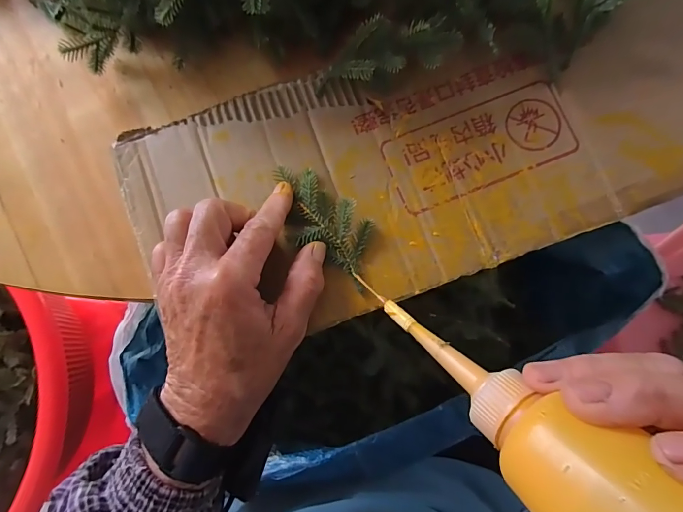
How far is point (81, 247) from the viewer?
266 millimetres

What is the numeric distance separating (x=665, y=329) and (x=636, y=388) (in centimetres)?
72.8

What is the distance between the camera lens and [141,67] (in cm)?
28.8

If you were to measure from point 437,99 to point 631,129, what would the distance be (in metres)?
0.126

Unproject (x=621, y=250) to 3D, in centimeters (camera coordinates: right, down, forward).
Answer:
(25.2, -0.5, 35.6)

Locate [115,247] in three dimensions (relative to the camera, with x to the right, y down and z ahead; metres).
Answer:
(-0.159, -0.006, 0.268)

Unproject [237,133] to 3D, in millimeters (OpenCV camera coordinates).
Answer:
(-73, -86, 268)

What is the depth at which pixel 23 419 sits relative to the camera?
0.396 metres

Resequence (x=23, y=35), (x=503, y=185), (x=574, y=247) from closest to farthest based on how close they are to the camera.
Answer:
(x=503, y=185)
(x=23, y=35)
(x=574, y=247)

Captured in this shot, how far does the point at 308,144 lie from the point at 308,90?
0.129 feet

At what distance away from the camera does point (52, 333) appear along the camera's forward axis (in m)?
0.400

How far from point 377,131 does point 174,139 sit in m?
0.143

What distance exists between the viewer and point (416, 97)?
0.267m

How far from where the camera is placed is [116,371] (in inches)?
13.36

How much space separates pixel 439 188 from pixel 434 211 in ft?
0.053

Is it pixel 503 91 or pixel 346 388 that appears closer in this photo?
pixel 503 91

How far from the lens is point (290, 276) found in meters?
0.227

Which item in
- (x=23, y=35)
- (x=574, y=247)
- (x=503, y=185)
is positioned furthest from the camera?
(x=574, y=247)

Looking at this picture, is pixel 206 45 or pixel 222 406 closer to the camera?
pixel 222 406

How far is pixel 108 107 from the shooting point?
28.1 cm

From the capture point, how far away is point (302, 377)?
1.269 feet

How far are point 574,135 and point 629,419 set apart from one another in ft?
0.651

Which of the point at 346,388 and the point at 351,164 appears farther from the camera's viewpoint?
the point at 346,388
